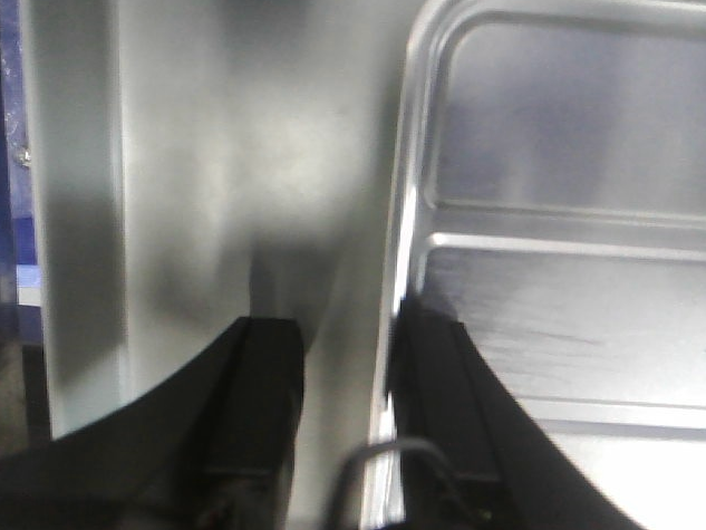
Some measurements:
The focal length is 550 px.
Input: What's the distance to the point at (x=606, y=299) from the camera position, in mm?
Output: The depth is 127 millimetres.
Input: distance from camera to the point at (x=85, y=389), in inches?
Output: It's 5.0 inches away.
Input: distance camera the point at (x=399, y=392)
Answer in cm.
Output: Roughly 10.9 centimetres.
